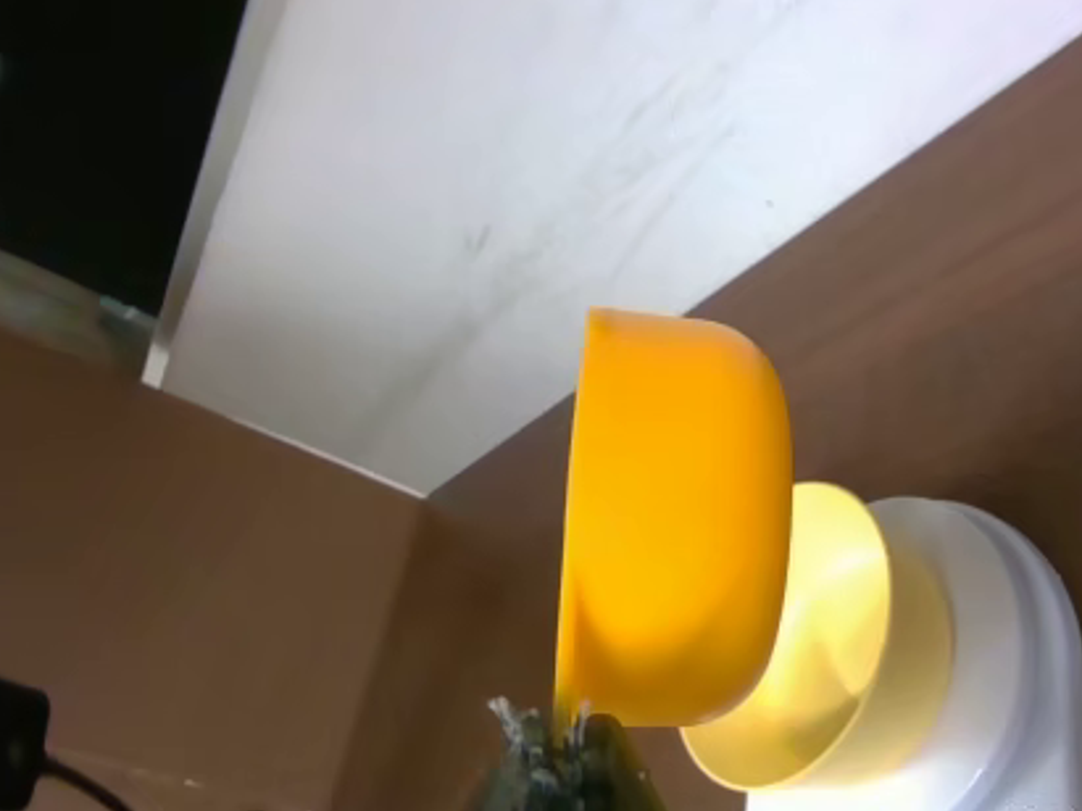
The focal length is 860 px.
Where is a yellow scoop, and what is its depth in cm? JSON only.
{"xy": [675, 549], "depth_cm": 10.1}
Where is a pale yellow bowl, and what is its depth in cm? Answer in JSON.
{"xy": [856, 577], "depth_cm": 35.3}
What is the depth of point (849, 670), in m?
0.341
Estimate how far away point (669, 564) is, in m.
0.101
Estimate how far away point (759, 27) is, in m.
0.478
